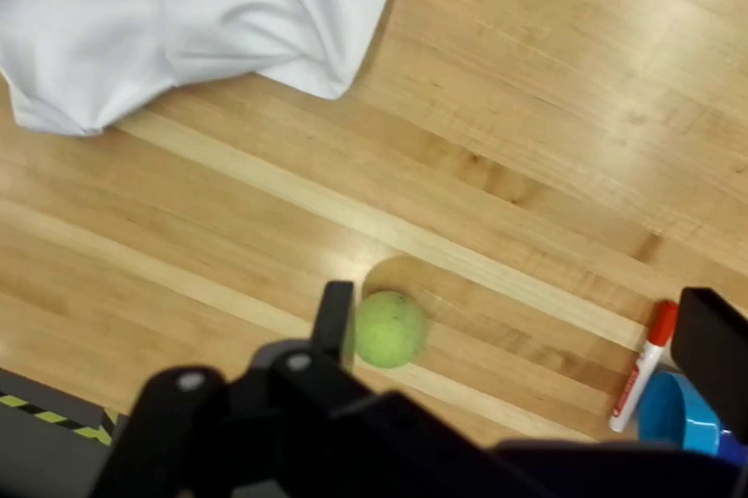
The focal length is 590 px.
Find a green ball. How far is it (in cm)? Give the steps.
Location: (390, 329)
Endpoints: (391, 290), (391, 368)
Apparent size = 368 - 290 = 78 px
Real size ≈ 6.4 cm
Depth = focal length × real size / apparent size = 590 × 6.4 / 78 = 48.4 cm
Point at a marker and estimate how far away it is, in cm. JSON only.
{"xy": [641, 375], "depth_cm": 52.5}
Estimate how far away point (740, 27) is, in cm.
40.9
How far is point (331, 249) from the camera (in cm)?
50.9
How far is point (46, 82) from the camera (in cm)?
43.4
